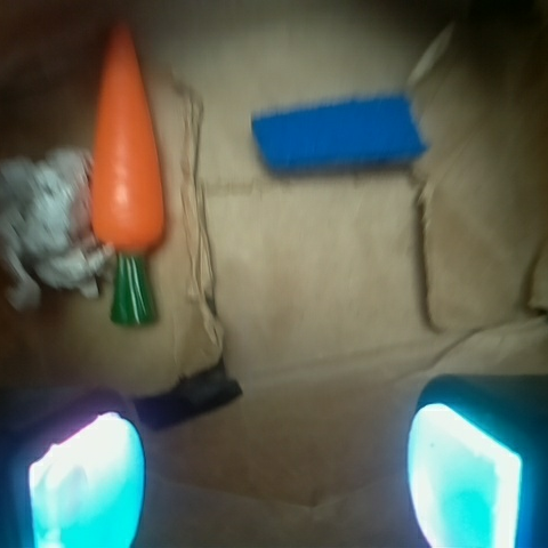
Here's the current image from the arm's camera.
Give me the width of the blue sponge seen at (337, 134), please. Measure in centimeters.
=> The blue sponge seen at (337, 134): about 2.8cm.
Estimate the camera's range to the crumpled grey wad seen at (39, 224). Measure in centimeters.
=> Roughly 13.7cm from the viewpoint.
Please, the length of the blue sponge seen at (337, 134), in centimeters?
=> 6.8cm.
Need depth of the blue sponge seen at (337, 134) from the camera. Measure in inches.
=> Somewhere near 6.1in.
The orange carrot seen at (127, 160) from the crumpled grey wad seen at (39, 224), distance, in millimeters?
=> 42mm or so.
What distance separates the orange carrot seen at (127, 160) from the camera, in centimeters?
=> 15.0cm.
